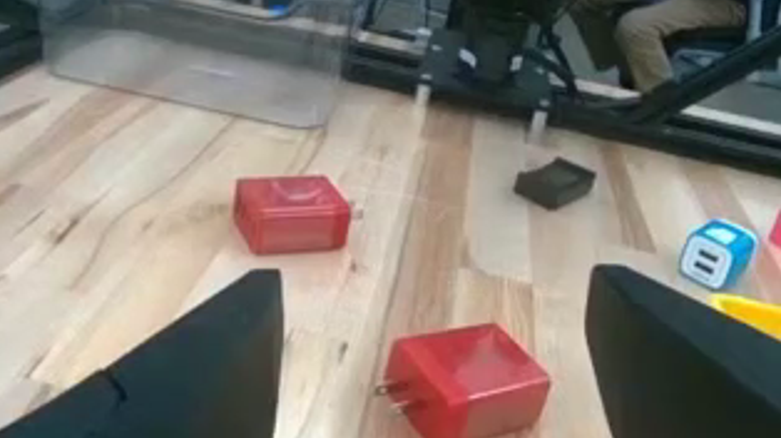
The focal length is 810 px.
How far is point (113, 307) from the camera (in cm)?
38.7
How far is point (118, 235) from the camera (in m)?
0.445
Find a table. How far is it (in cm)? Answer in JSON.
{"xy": [145, 304], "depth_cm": 39.4}
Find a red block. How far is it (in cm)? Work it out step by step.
Pixel: (471, 384)
Endpoints: (394, 402), (535, 363)
Size in pixels = sqrt((535 - 394)**2 + (402 - 363)**2) = 146 px
True size ~ 6.5 cm
Distance from the camera = focal length * true size / size in pixels = 810 * 6.5 / 146 = 36.1 cm
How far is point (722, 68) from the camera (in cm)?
72.0
